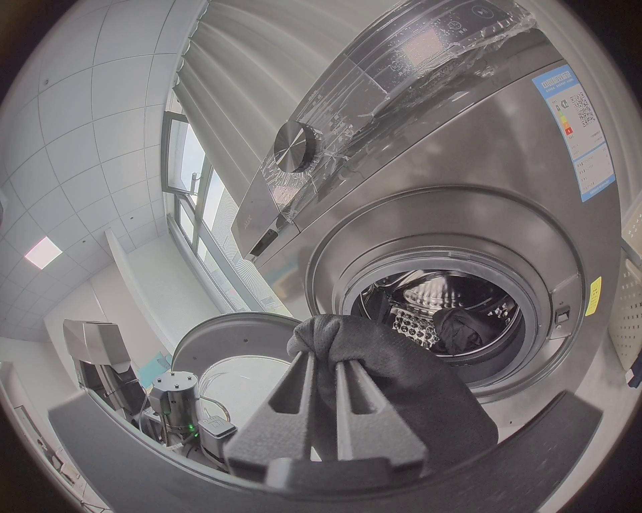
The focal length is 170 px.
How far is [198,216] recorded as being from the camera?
2.252 m

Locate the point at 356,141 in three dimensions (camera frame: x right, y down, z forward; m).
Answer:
(0.033, -0.108, 0.142)

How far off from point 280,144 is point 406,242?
0.610 feet

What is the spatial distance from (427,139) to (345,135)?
0.241ft

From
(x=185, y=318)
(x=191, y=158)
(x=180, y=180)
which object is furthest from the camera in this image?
(x=185, y=318)

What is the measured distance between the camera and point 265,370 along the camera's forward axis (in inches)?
11.67

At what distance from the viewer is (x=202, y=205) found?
2055 millimetres

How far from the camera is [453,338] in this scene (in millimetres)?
304

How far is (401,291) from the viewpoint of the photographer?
22.75 inches

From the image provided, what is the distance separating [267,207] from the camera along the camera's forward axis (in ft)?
0.851

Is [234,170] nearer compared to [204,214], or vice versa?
[234,170]

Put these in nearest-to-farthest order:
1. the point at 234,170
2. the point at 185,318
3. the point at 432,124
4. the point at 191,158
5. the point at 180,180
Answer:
the point at 432,124, the point at 234,170, the point at 191,158, the point at 180,180, the point at 185,318

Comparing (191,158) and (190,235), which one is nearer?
(191,158)

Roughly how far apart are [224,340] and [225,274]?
2549 mm

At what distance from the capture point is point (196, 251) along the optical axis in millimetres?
2993

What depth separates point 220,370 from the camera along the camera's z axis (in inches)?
11.30

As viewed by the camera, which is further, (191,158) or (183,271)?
(183,271)

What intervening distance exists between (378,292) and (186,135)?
2.785 metres

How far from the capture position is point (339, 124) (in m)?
0.142

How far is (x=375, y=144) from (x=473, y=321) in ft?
1.322

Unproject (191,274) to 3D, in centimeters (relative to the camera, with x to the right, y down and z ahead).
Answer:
(-268.9, 37.4, 307.2)

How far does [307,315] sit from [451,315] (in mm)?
338

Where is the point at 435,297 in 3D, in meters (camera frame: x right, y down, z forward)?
(0.373, 0.136, 0.497)
